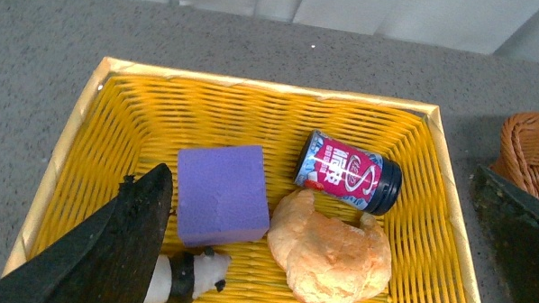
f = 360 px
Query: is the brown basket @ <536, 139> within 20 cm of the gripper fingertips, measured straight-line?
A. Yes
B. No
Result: B
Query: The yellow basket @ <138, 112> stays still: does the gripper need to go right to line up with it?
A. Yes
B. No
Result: B
